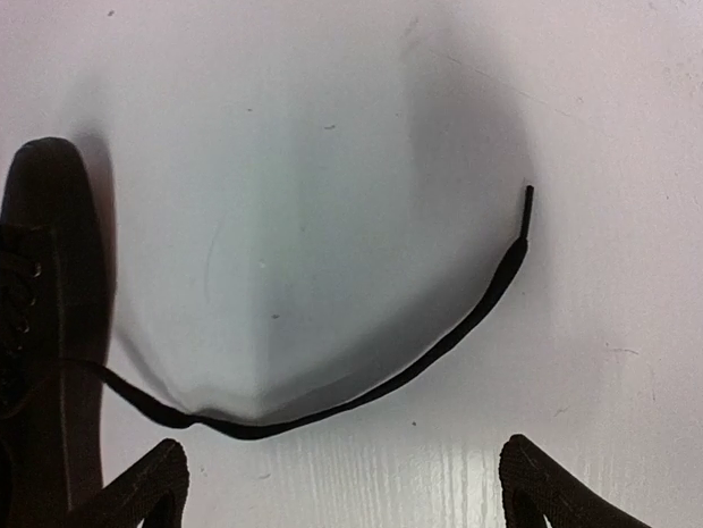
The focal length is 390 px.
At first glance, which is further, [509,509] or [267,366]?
[267,366]

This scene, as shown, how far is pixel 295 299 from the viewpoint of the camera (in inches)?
5.94

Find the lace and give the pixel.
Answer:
[362, 399]

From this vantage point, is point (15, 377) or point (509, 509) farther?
point (15, 377)

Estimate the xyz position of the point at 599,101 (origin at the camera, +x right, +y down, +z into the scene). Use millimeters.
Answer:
(93, -60, 118)

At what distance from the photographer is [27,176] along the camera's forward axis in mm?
152

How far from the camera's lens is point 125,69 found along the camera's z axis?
0.191 metres

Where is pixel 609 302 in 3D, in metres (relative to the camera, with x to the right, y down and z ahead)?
(0.090, 0.013, 0.116)

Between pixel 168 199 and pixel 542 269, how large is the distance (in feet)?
0.542

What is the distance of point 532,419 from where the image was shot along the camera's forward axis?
0.402 feet

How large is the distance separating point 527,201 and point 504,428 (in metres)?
0.081

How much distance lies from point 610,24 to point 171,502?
223 mm

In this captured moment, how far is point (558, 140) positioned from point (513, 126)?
0.057 feet

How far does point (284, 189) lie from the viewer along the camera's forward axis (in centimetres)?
15.4

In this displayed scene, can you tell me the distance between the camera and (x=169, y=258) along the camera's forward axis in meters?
0.171

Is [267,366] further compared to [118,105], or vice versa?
[118,105]

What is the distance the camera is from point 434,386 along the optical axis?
0.134 m

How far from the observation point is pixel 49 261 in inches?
6.02
